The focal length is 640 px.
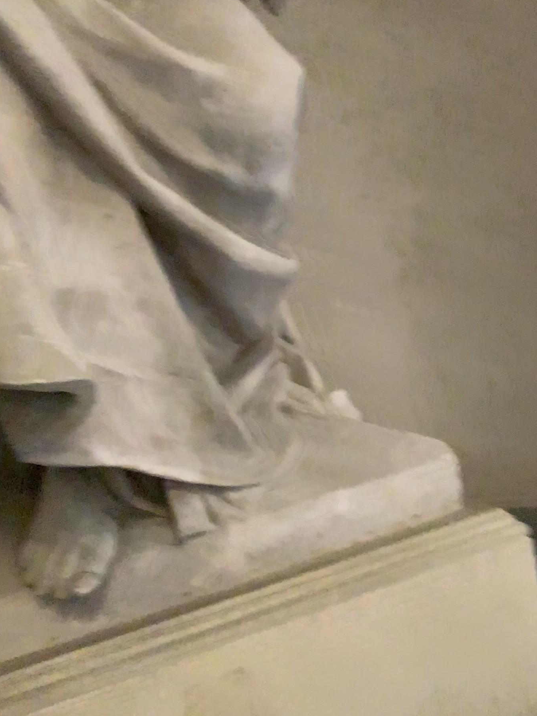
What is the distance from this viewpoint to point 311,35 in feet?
7.78

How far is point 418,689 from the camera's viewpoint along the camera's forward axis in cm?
142

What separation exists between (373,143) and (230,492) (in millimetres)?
1513

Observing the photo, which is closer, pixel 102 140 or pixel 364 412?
pixel 102 140

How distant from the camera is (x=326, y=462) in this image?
5.09 ft

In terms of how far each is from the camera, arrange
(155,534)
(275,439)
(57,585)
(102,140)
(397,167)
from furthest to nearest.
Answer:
(397,167) → (275,439) → (155,534) → (57,585) → (102,140)

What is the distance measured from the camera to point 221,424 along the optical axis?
1.38 metres

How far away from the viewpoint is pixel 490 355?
230cm

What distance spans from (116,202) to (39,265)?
0.66 ft

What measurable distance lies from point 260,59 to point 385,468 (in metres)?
0.95

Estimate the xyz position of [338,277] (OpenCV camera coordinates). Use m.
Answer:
(0.26, -0.30, 2.42)

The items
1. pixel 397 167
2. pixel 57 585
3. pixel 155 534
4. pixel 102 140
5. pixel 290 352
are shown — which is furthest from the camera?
pixel 397 167

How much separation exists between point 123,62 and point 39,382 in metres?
0.68

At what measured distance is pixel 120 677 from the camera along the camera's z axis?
1.22 m

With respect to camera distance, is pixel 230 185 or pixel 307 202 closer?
pixel 230 185

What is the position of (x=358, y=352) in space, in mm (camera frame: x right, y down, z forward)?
(344, -21, 2434)

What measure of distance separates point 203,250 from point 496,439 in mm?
1536

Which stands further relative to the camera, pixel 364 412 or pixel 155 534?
pixel 364 412

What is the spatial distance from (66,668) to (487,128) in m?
2.03

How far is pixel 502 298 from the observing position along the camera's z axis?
7.39ft

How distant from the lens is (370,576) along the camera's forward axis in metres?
1.40

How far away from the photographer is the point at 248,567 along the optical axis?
4.63ft

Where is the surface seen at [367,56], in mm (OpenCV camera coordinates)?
(364, -1105, 2328)
